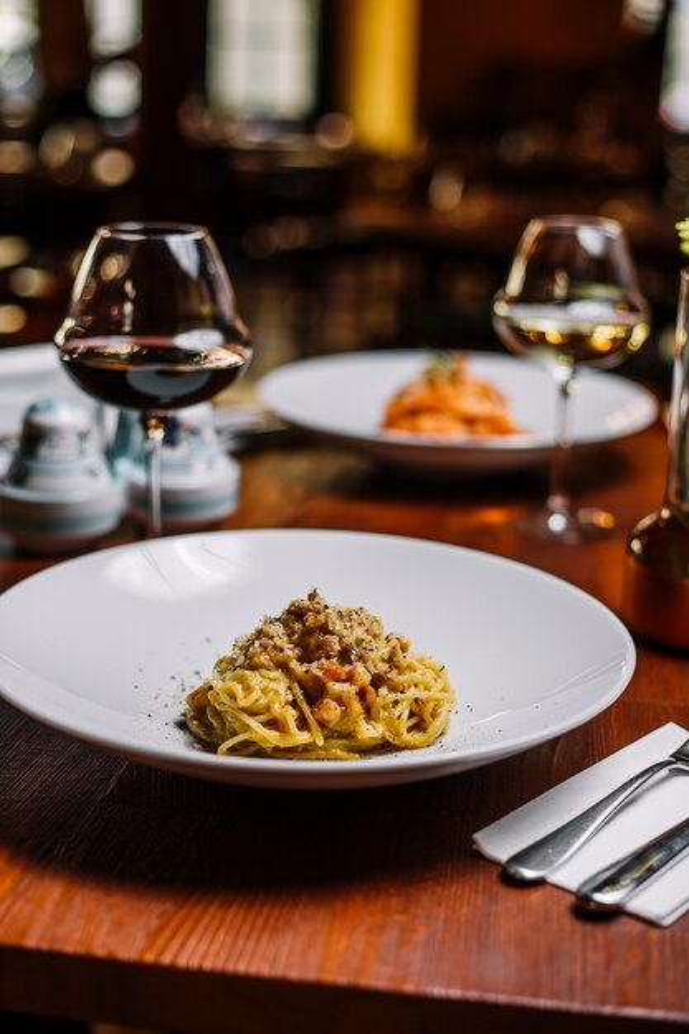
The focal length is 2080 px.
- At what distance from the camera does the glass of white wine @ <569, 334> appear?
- 128.1 centimeters
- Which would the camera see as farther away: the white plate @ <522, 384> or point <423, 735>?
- the white plate @ <522, 384>
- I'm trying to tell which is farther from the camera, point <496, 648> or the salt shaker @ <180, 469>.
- the salt shaker @ <180, 469>
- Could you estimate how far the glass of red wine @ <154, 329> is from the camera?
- 113.1 centimeters
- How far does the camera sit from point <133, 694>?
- 96.9 centimeters
